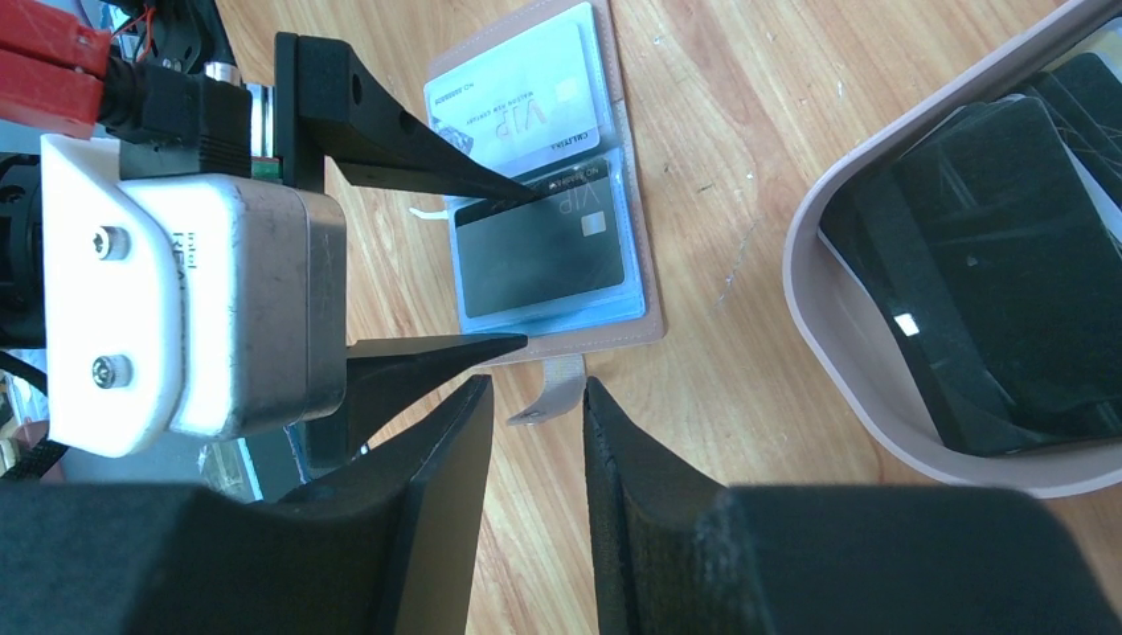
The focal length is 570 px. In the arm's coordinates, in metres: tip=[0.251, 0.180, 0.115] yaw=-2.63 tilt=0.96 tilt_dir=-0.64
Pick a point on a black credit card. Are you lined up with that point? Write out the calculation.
Black credit card: pixel (539, 248)
Going straight down, the gripper lands at: (664, 355)
Offset right in the image: about -0.055 m
Offset up in the image: about 0.046 m
Image right, in the arm's axes = (cos(yaw), sin(yaw)) = (cos(-2.63), sin(-2.63)) = (-0.872, -0.490)
Image up, in the arm's axes = (-sin(yaw), cos(yaw)) = (0.490, -0.872)
Move = offset right * image right + offset up * image up = -0.055 * (-0.872, -0.490) + 0.046 * (0.490, -0.872) = (0.071, -0.013) m
Goal = tip + move = (0.251, 0.180) + (0.071, -0.013) = (0.322, 0.167) m
Distance to move = sqrt(0.071^2 + (-0.013)^2) = 0.072 m
Lined up (within 0.02 m)? 0.072 >= 0.02, so no
